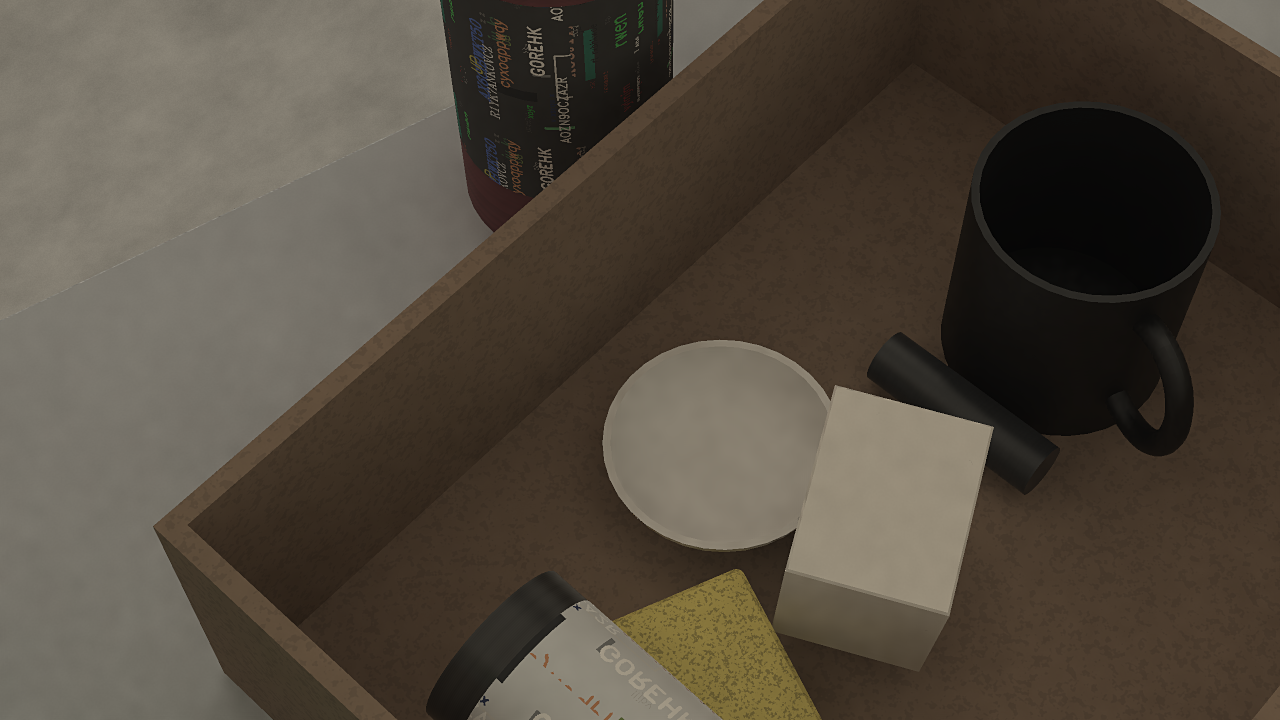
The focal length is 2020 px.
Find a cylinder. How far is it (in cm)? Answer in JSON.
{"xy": [963, 399], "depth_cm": 77.1}
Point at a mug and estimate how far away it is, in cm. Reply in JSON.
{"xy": [1087, 235], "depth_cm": 81.6}
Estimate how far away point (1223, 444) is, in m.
0.785
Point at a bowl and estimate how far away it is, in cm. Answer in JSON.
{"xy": [716, 444], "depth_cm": 78.3}
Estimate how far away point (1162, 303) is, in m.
0.716
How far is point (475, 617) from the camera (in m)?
0.751
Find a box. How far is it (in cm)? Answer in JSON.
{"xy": [882, 529], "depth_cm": 66.0}
